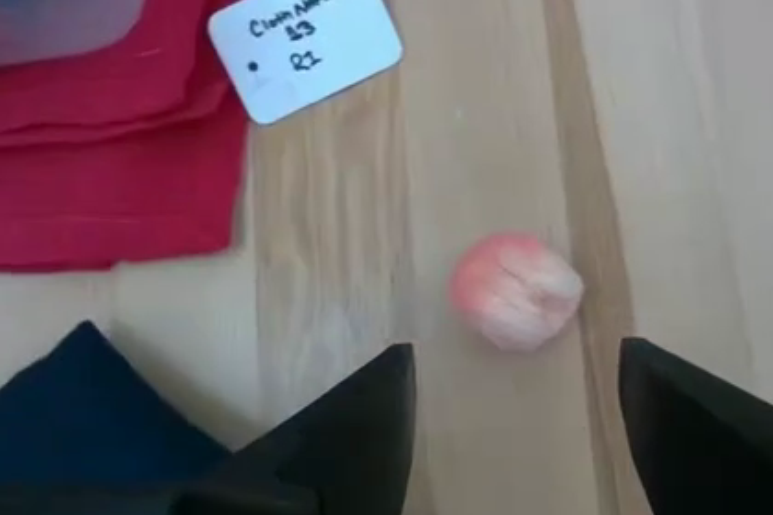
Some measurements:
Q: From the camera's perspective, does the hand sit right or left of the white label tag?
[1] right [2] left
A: 1
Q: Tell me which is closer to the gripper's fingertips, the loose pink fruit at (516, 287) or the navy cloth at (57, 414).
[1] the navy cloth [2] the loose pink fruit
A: 2
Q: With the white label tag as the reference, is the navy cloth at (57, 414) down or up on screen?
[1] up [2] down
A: 2
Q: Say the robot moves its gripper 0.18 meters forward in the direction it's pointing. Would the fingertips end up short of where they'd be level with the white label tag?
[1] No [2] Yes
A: 1
